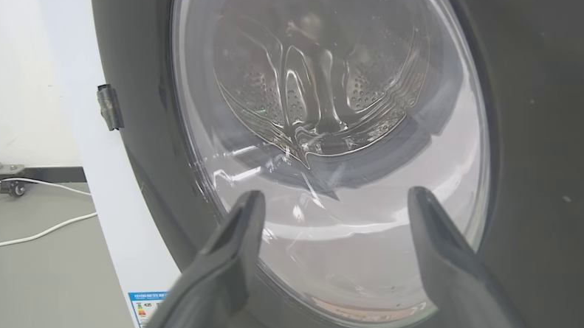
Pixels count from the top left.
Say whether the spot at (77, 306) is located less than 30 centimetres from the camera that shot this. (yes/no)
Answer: no
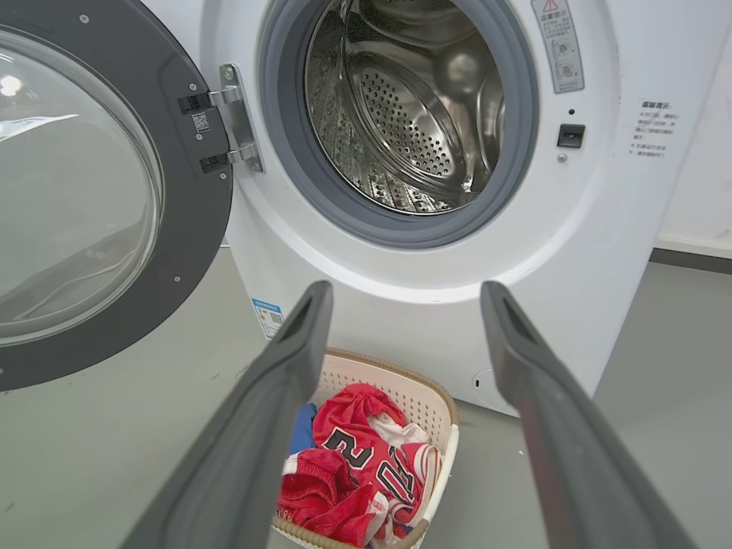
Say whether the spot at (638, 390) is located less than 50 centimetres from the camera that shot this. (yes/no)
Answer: no
